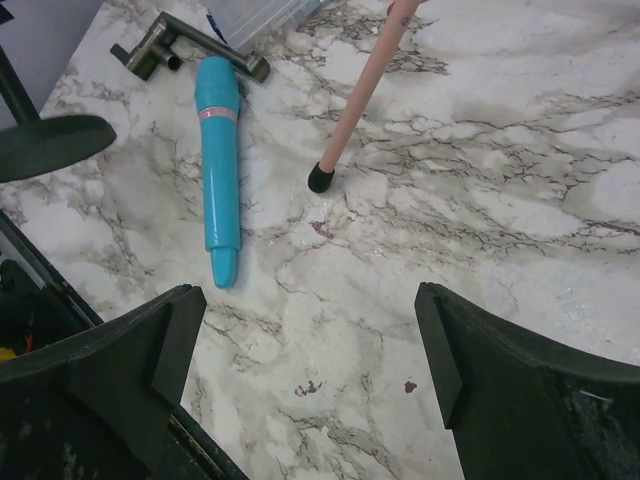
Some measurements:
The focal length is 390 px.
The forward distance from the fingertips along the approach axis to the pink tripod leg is 171 millimeters.
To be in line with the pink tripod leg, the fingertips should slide 36 millimeters right.
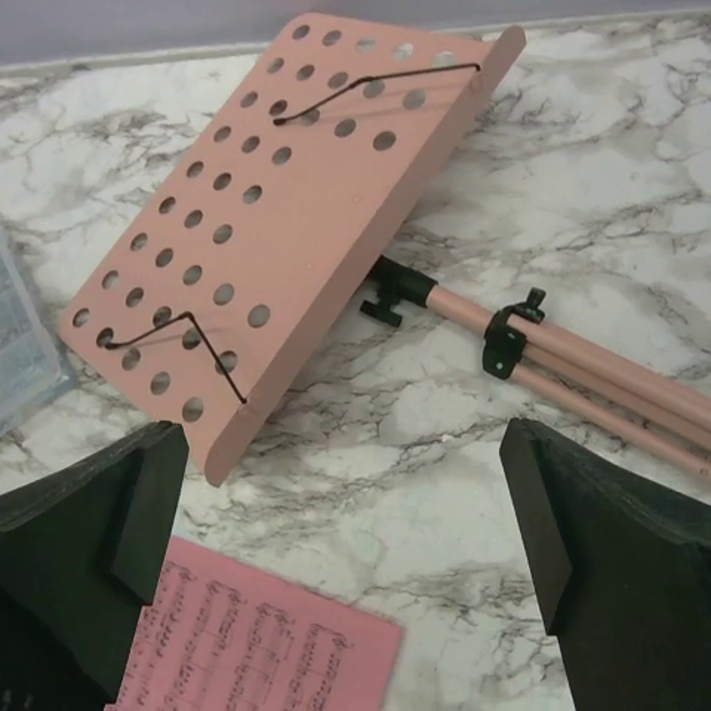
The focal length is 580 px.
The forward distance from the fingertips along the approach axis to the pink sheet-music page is 38 millimeters.
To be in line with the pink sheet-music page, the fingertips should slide 93 millimeters left.
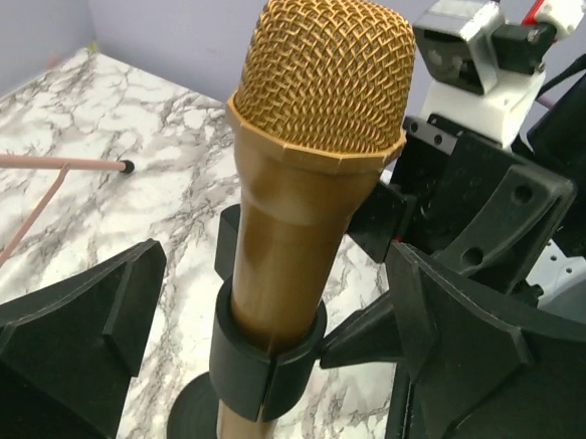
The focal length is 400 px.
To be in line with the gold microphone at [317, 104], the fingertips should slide 12 millimeters right.
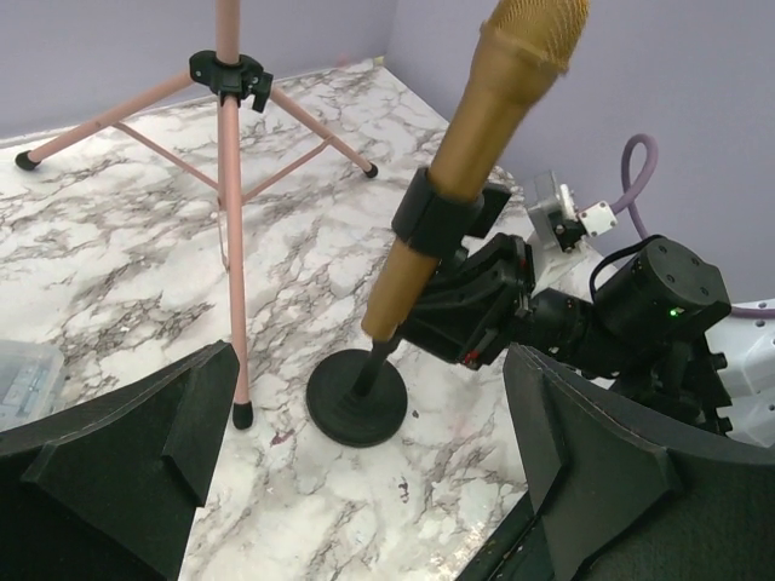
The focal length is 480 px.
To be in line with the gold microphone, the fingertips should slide 66 millimeters right.
